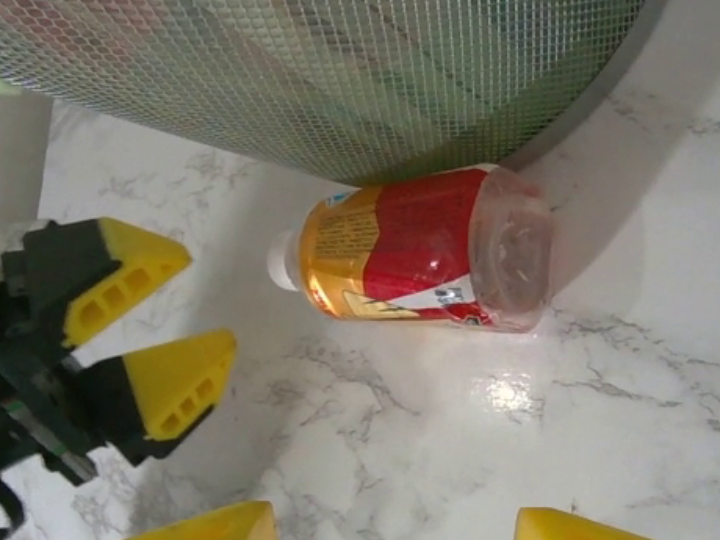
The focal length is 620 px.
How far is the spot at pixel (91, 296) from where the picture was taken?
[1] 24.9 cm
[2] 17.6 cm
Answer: 1
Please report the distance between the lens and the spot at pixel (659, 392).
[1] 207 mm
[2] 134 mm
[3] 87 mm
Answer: 1
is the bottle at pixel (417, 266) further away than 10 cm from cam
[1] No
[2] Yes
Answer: 2
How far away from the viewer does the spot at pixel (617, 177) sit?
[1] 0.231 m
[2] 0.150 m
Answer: 1
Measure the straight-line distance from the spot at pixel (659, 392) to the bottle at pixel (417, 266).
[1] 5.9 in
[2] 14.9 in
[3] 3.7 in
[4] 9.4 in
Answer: 3
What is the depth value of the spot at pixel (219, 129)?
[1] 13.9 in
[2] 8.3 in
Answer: 2
